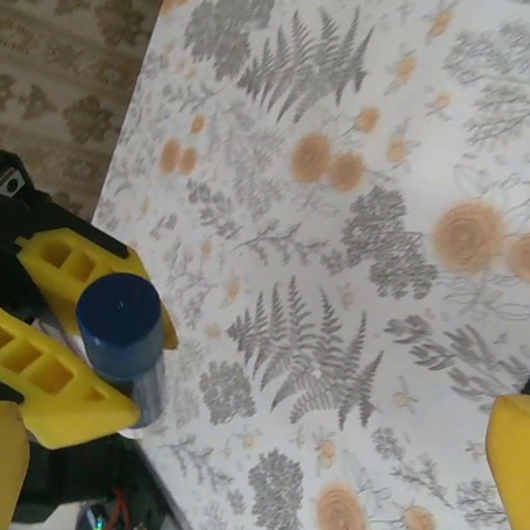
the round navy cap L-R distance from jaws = Left 3.9 cm
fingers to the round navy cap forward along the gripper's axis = 6.3 cm
